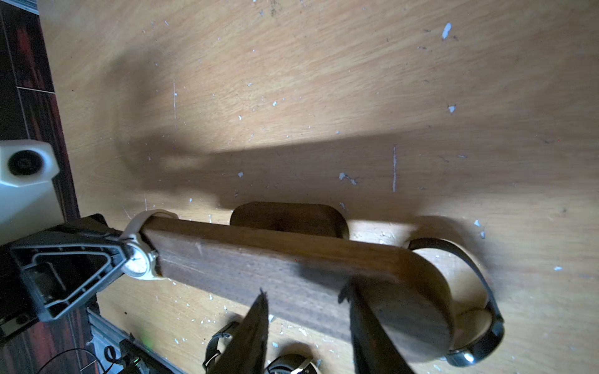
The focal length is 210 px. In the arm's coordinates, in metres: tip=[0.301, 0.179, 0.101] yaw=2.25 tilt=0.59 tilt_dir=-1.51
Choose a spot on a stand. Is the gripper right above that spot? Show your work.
Stand: pixel (291, 259)
Spot straight below the gripper: (311, 295)
Error right in the image ≈ -0.010 m
Error up in the image ≈ 0.017 m
Image right, in the arm's axes = (cos(yaw), sin(yaw)) = (cos(2.25), sin(2.25)) = (-0.628, 0.778)
Image up, in the arm's axes = (-sin(yaw), cos(yaw)) = (-0.778, -0.628)
Move = error right · image right + error up · image up = -0.010 · (-0.628, 0.778) + 0.017 · (-0.778, -0.628) = (-0.007, -0.018) m
Target = tip + move = (0.301, 0.179) + (-0.007, -0.018) = (0.294, 0.161) m
Distance to move = √((-0.007)² + (-0.018)²) = 0.019 m
Lined up (within 0.02 m)? 0.019 < 0.02, so yes
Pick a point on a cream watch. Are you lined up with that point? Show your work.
Cream watch: pixel (139, 259)
Spot straight below the gripper: (311, 295)
Error right in the image ≈ -0.153 m
Error up in the image ≈ -0.016 m (measured parallel to the ground, though from here the point appears above the landing spot)
Image right, in the arm's axes = (cos(yaw), sin(yaw)) = (cos(2.25), sin(2.25)) = (-0.628, 0.778)
Image up, in the arm's axes = (-sin(yaw), cos(yaw)) = (-0.778, -0.628)
Move = error right · image right + error up · image up = -0.153 · (-0.628, 0.778) + (-0.016) · (-0.778, -0.628) = (0.109, -0.109) m
Target = tip + move = (0.301, 0.179) + (0.109, -0.109) = (0.410, 0.070) m
Distance to move = √(0.109² + (-0.109)²) = 0.154 m
Lined up (within 0.02 m)? 0.154 ≥ 0.02, so no
